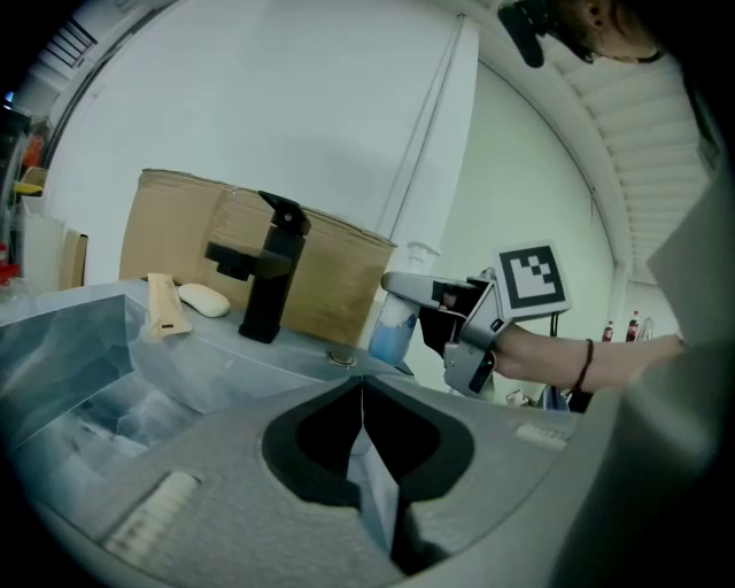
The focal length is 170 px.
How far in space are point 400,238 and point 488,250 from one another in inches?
21.09

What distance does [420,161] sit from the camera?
0.975ft

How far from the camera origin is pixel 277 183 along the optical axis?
0.906 ft

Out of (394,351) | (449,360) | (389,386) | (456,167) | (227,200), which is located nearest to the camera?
(389,386)

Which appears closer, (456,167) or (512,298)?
(512,298)

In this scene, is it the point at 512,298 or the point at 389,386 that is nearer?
the point at 389,386

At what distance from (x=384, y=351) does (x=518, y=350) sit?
146mm

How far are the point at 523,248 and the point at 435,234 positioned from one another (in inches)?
8.28

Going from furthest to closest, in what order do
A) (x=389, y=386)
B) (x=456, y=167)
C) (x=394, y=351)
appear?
(x=456, y=167) → (x=394, y=351) → (x=389, y=386)

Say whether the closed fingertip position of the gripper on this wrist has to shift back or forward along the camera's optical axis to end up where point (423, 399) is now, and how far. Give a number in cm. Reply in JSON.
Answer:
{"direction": "back", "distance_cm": 3.6}

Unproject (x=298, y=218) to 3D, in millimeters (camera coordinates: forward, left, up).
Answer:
(186, 79, 86)

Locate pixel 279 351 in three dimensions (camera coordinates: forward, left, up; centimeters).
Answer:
(20.1, 10.9, -7.6)

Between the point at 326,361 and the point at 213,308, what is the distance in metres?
0.18

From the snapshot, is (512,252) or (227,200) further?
(227,200)

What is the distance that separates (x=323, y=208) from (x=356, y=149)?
0.14 metres

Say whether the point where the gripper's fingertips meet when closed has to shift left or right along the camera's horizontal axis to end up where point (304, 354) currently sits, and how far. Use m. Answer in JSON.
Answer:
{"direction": "left", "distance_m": 0.090}

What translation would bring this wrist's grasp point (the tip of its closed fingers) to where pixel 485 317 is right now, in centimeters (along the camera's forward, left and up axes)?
(2.2, -9.5, 3.2)

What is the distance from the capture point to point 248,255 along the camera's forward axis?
0.307 ft

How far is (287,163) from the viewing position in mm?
273

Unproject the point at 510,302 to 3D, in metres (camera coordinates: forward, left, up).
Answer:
(0.118, -0.119, -0.008)

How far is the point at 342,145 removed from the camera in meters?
0.29

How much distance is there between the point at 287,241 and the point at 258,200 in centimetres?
13.6

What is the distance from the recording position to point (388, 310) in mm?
204

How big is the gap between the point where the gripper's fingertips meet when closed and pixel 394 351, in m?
0.10

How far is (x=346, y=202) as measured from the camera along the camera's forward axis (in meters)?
0.30

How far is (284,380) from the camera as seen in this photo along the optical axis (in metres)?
0.17

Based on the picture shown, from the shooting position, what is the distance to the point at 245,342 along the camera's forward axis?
0.604 ft
